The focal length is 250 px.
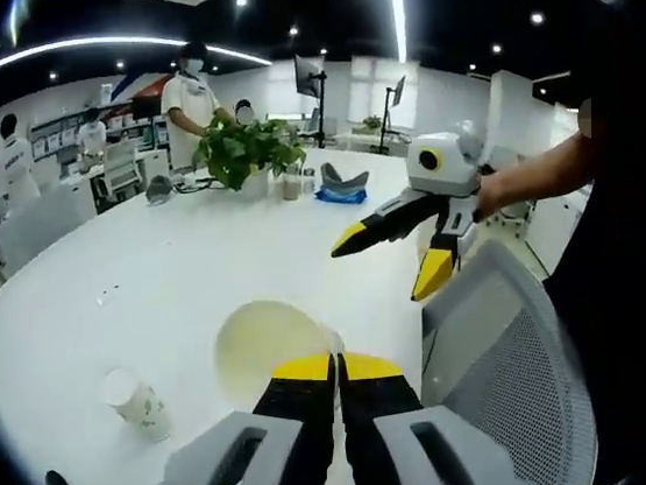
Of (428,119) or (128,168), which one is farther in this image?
(428,119)

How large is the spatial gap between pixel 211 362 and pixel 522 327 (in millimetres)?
407

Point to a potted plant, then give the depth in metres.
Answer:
(251,149), 0.708 metres

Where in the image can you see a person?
[187, 97]

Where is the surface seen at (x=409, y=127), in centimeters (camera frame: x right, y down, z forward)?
(196.1, -262.7, 495.8)

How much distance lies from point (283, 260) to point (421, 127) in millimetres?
5535

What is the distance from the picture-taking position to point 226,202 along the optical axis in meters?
0.82

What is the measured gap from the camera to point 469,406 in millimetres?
210

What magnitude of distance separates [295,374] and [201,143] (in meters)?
0.84

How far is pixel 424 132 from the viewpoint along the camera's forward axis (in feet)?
15.84

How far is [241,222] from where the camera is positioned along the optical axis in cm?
68.0

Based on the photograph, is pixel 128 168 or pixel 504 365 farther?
pixel 128 168

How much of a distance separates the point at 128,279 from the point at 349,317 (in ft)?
1.58

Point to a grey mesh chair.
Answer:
(502,353)

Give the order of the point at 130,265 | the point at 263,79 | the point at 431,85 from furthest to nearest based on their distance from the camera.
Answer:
the point at 263,79
the point at 431,85
the point at 130,265

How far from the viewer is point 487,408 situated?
187 mm

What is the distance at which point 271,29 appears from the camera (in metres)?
3.35

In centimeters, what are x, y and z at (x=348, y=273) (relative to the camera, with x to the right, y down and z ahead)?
(5.1, 6.2, 49.1)

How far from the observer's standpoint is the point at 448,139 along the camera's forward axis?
0.21m

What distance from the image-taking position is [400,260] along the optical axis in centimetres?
53.1
